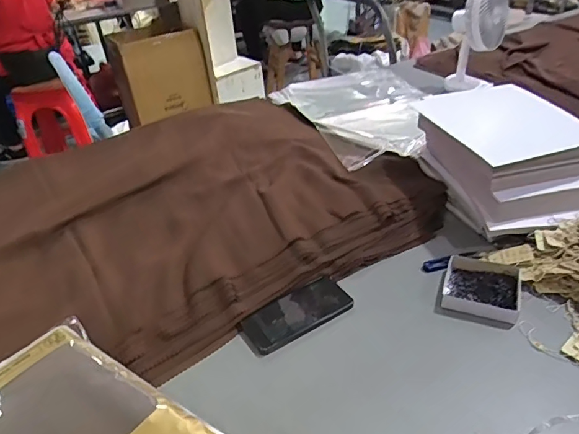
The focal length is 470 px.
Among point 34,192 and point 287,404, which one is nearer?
point 287,404

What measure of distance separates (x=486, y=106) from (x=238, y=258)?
2.182 feet

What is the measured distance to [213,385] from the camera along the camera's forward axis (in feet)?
1.900

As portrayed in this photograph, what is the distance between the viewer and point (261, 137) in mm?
1063

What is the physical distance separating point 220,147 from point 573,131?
69.2 cm

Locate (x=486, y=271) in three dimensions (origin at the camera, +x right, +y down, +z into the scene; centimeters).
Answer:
(31.5, 8.7, 73.4)

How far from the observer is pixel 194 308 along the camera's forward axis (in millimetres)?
673

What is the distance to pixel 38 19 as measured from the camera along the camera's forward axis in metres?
2.271

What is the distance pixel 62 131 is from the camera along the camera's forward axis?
101.99 inches

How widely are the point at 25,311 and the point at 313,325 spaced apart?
1.344ft

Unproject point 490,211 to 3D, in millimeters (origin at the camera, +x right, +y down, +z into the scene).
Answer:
(334, -8, 771)

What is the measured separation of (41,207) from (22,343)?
1.121ft

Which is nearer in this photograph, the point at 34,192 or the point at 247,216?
the point at 247,216

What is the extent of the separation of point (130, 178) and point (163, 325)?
407 millimetres

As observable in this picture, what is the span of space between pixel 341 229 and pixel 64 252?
0.463m

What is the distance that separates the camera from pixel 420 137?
0.966 metres

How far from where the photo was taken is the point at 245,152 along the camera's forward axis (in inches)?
40.49

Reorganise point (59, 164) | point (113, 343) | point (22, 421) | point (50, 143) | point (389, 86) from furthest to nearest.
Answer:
point (50, 143) → point (389, 86) → point (59, 164) → point (113, 343) → point (22, 421)

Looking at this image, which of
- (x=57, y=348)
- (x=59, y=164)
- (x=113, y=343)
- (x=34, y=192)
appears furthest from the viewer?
(x=59, y=164)

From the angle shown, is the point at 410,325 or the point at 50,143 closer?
the point at 410,325

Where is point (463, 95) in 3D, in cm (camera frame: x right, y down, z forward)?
(40.2, -27.8, 108.9)

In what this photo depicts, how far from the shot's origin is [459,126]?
3.809ft

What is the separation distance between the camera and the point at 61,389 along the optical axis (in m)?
0.496
